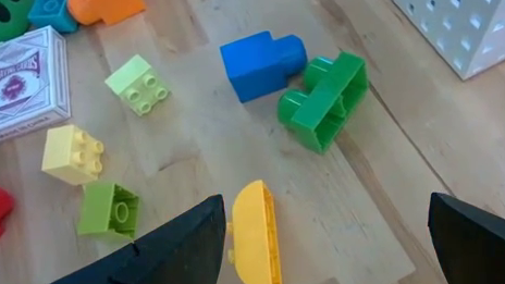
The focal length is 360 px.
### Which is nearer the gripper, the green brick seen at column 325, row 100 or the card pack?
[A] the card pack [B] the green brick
[B]

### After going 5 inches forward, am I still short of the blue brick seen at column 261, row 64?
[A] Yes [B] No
[A]

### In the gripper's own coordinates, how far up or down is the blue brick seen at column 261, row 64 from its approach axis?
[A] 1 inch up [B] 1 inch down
[A]

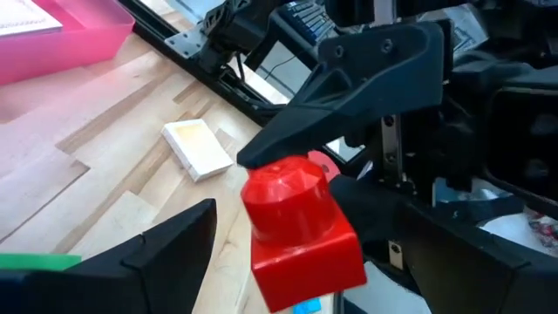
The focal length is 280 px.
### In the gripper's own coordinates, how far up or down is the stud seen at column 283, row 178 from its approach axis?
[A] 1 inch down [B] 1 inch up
[B]

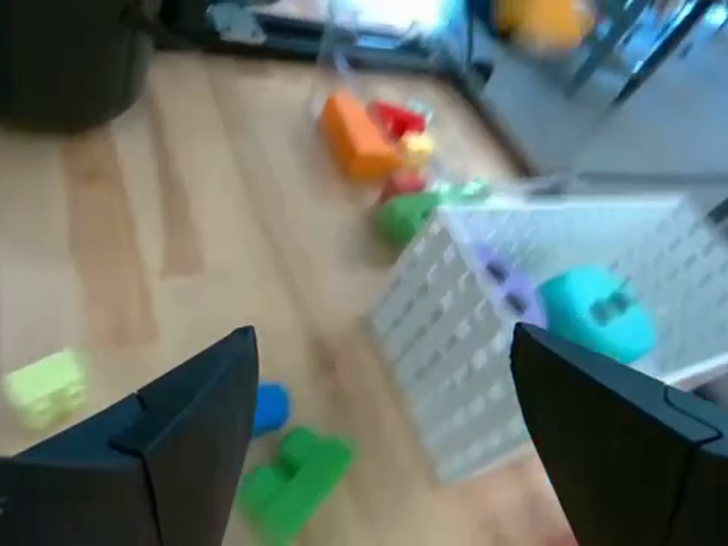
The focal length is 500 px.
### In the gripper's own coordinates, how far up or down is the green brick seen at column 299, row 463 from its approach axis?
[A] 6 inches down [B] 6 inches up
[A]

